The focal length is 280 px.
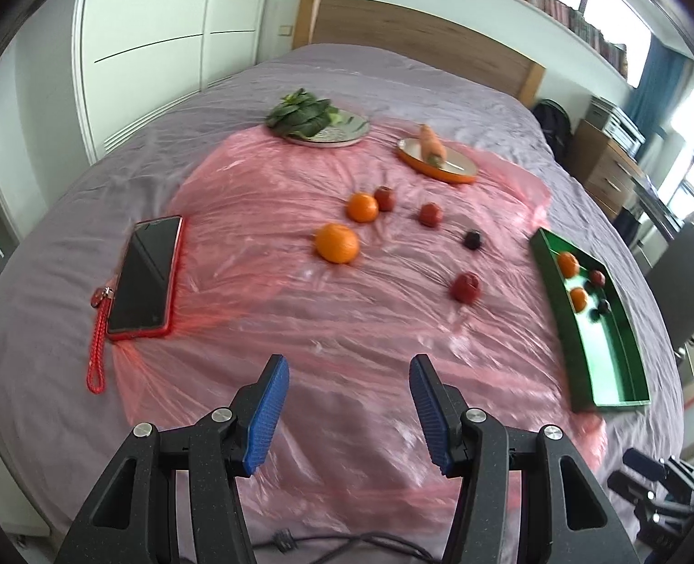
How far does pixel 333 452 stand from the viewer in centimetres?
17.6

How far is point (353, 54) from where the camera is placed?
1064mm

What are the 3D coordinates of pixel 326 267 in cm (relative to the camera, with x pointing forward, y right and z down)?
(27.8, -2.0, -1.5)

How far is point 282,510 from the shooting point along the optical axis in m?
0.146

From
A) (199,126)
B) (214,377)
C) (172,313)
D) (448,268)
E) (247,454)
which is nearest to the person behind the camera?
(247,454)

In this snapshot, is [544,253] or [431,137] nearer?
[544,253]

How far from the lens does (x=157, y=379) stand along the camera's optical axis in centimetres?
17.8

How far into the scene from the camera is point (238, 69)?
4.041 feet

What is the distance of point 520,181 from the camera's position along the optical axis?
0.494 meters

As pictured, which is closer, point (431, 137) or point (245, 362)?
point (245, 362)

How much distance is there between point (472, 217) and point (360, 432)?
327mm

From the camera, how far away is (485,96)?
1079mm

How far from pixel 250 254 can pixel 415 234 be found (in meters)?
0.198

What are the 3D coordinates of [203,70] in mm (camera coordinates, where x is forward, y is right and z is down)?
(925, -687, -1023)

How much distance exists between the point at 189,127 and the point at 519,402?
68.1cm

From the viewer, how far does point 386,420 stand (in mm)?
194

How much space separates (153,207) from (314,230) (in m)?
0.219
